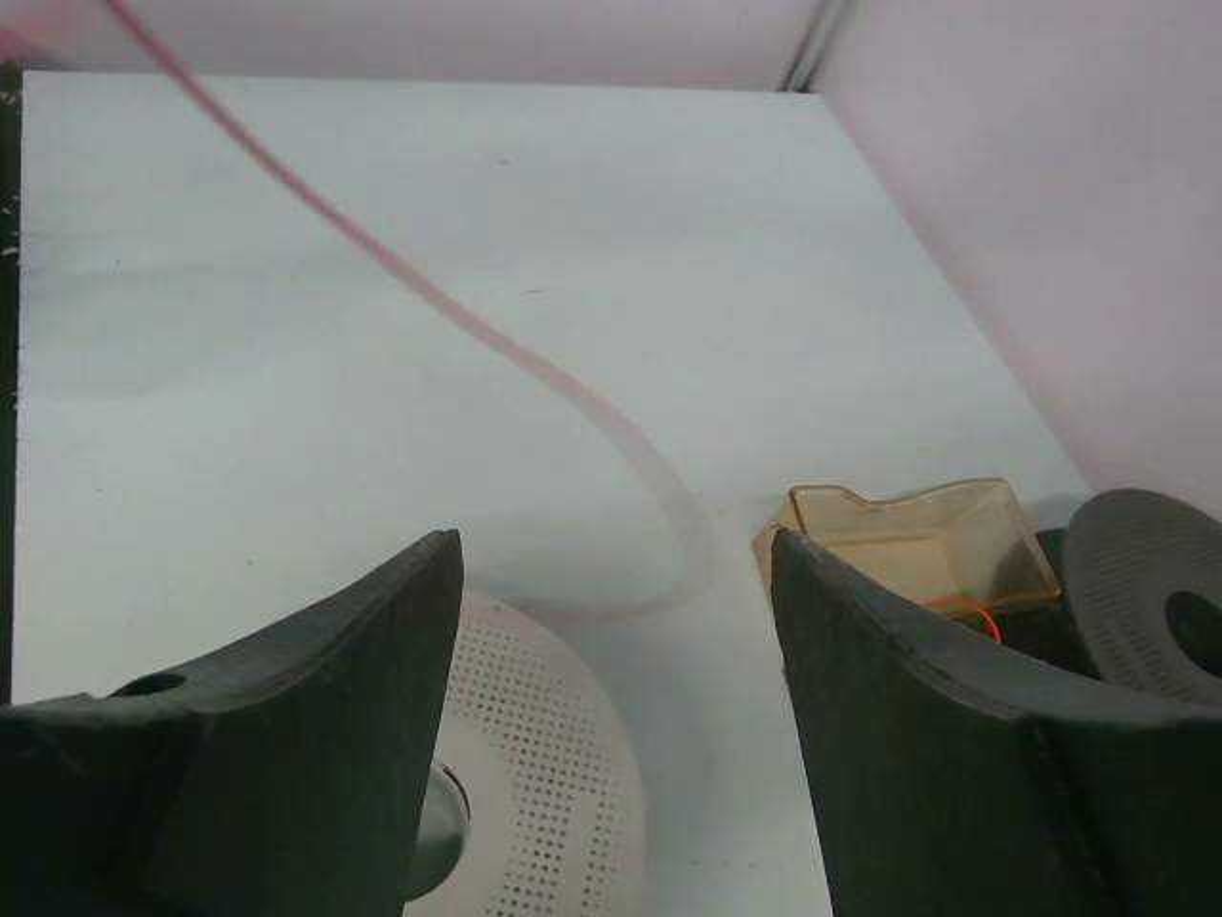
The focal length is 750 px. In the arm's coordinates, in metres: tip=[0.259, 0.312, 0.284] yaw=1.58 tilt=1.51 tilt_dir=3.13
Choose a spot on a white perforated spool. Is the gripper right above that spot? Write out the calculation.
White perforated spool: pixel (531, 744)
Spot straight below the gripper: (488, 775)
Gap right in the picture ~ 0.017 m
Gap up in the picture ~ 0.014 m
Picture right, in the arm's axes = (cos(yaw), sin(yaw)) = (cos(1.58), sin(1.58)) = (-0.009, 1.000)
Picture up, in the arm's axes = (-sin(yaw), cos(yaw)) = (-1.000, -0.009)
Move = gap right * picture right + gap up * picture up = 0.017 * (-0.009, 1.000) + 0.014 * (-1.000, -0.009) = (-0.014, 0.017) m
Goal = tip + move = (0.259, 0.312) + (-0.014, 0.017) = (0.245, 0.329) m
Distance to move = sqrt((-0.014)**2 + 0.017**2) = 0.022 m
Lined up (within 0.02 m)? 0.022 >= 0.02, so no
